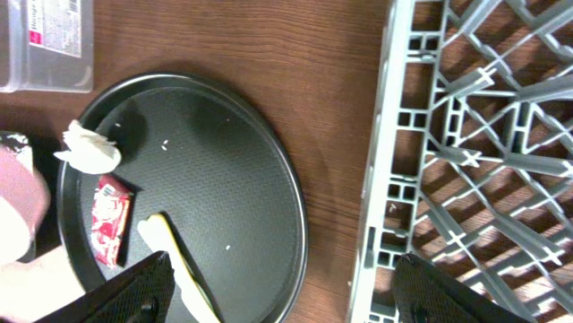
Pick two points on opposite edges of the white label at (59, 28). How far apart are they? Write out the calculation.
Actual size ≈ 6.0 cm
Edges: (29, 28), (81, 28)
Size in pixels = 81 - 29 = 52 px
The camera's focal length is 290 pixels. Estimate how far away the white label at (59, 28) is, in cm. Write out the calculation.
Distance from the camera = focal length · actual size / size in pixels = 290 · 6.0 / 52 = 33.5 cm
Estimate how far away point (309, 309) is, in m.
0.329
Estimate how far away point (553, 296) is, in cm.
24.6
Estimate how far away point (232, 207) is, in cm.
34.6
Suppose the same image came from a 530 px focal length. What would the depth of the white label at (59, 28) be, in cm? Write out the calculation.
Distance from the camera = focal length · actual size / size in pixels = 530 · 6.0 / 52 = 61.2 cm
